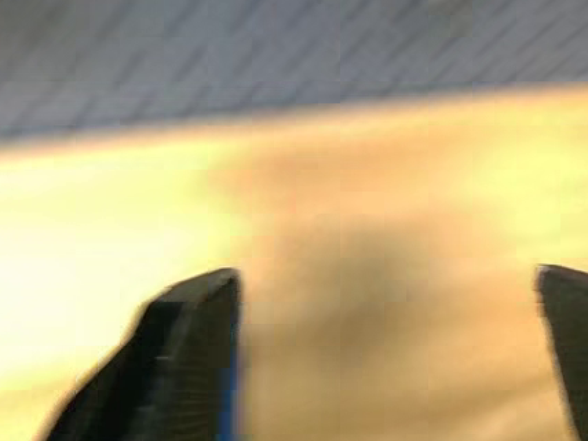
<question>Between the surface at (x=137, y=68) and the surface at (x=587, y=367), what's closest to the camera?
Options: the surface at (x=587, y=367) | the surface at (x=137, y=68)</question>
<answer>the surface at (x=587, y=367)</answer>
<question>Quick one: the surface at (x=373, y=281) nearer the lens than the surface at (x=148, y=354)?
Options: Yes | No</question>
<answer>No</answer>
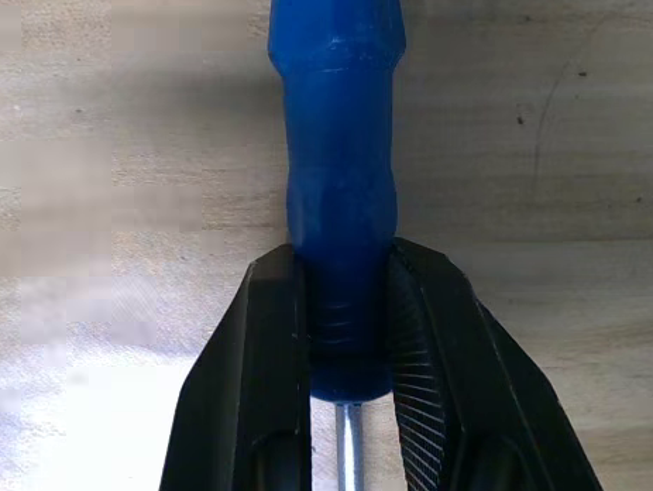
<question>Between the surface at (x=509, y=155) and the surface at (x=301, y=287), what's closest to the camera?
Options: the surface at (x=509, y=155) | the surface at (x=301, y=287)</question>
<answer>the surface at (x=301, y=287)</answer>
